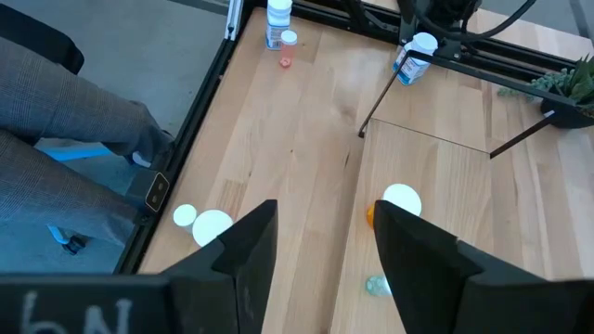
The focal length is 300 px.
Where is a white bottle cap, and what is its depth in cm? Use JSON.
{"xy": [213, 222], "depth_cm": 34.8}
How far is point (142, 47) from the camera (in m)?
1.514
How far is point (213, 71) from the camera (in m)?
0.521
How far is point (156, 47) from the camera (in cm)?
152.6
